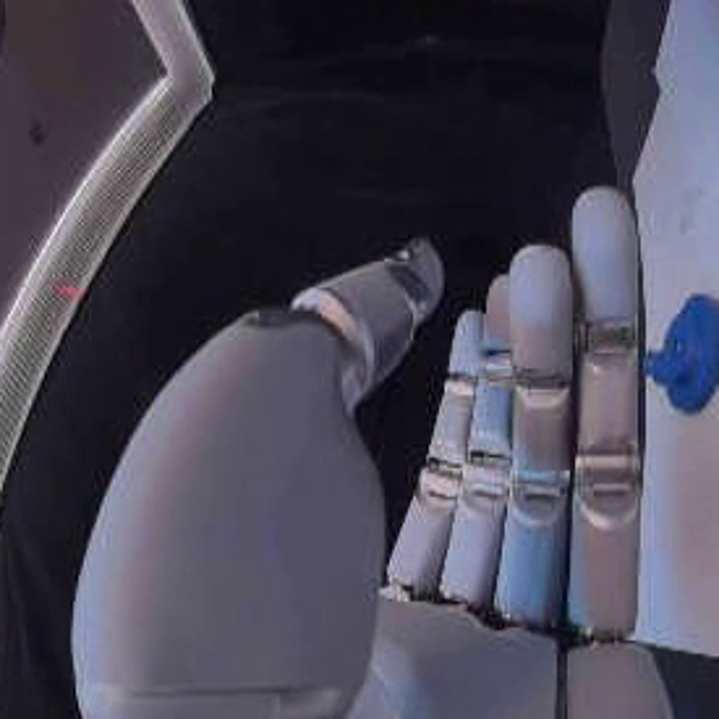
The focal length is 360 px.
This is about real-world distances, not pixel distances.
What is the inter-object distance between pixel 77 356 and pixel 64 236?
399 mm

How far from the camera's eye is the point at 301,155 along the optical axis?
1080mm

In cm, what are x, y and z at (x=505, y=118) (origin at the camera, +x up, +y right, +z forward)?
(53.9, 39.9, 85.2)

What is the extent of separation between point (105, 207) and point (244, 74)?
2.535ft

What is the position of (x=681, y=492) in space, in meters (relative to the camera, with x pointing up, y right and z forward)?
(-0.064, 0.206, 0.162)

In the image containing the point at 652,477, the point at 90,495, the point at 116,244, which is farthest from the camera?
the point at 116,244

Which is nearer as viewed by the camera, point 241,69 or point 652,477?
point 652,477

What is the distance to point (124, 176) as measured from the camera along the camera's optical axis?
126.4 centimetres

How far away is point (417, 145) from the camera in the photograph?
3.071 ft

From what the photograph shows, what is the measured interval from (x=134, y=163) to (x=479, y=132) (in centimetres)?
138.6

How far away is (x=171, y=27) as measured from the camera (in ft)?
4.045

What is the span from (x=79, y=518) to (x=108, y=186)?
1.059 metres

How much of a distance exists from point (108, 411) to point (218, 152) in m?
0.876

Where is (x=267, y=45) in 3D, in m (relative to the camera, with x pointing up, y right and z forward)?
(1.061, -0.385, 1.257)

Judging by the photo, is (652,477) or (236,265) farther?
(236,265)

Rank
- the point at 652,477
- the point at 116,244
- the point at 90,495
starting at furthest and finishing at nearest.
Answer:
1. the point at 116,244
2. the point at 90,495
3. the point at 652,477

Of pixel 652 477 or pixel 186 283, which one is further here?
pixel 186 283

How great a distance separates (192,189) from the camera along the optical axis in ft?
4.040

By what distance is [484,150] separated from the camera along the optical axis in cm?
85.2

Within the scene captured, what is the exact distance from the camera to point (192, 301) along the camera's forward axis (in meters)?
1.009

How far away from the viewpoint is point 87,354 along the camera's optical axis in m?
1.090

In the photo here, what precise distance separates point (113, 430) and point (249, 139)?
94.9cm

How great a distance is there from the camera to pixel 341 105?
3.624 ft
